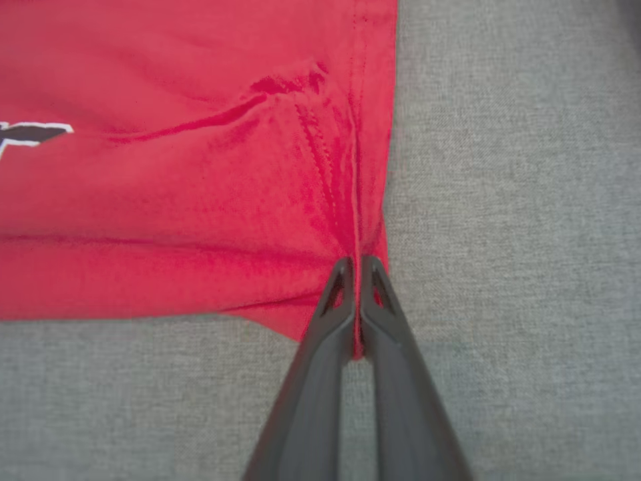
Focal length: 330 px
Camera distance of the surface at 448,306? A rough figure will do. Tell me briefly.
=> Roughly 0.12 metres.
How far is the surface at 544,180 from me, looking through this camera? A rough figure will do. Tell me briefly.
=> It's about 0.12 metres away.
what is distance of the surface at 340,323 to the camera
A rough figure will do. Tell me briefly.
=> It's about 0.08 metres away.
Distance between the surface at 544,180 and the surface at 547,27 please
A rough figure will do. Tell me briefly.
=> Roughly 0.08 metres in a straight line.
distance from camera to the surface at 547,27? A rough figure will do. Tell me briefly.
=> The surface at 547,27 sits about 0.14 metres away.
